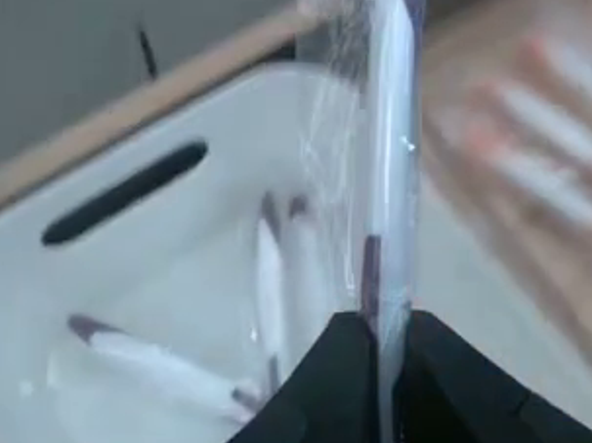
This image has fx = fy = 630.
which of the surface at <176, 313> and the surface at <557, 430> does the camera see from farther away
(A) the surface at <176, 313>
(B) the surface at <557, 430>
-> (A)
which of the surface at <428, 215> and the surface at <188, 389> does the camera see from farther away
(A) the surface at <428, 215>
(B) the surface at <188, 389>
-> (A)
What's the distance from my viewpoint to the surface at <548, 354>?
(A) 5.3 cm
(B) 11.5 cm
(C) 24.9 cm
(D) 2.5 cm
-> (C)
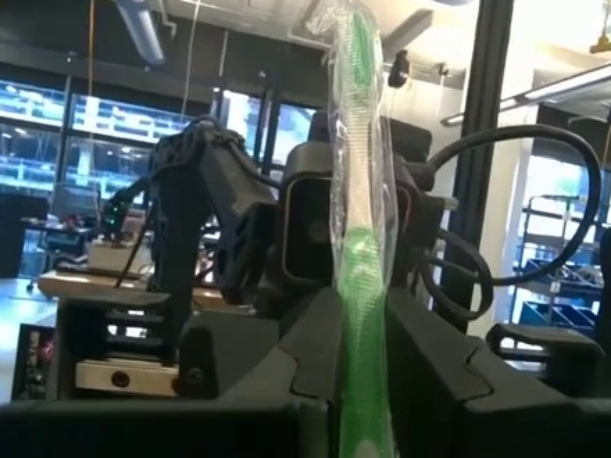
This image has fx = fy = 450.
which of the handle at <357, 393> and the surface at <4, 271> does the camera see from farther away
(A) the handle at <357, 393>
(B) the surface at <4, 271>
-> (B)
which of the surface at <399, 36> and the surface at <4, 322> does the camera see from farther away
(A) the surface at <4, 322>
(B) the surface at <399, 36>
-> (B)
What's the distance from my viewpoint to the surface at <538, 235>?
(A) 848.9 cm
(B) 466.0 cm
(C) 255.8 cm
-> (B)
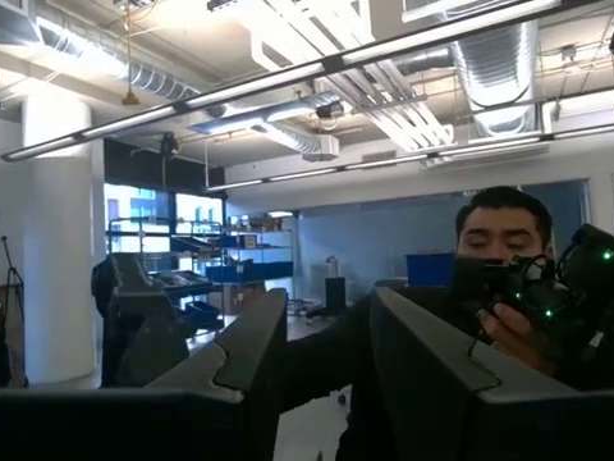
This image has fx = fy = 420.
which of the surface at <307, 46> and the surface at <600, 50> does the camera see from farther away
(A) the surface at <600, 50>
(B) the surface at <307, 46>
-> (A)
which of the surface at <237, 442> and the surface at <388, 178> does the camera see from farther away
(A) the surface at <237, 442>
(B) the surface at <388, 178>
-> (B)
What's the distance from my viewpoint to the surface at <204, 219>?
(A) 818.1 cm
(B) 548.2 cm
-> (B)
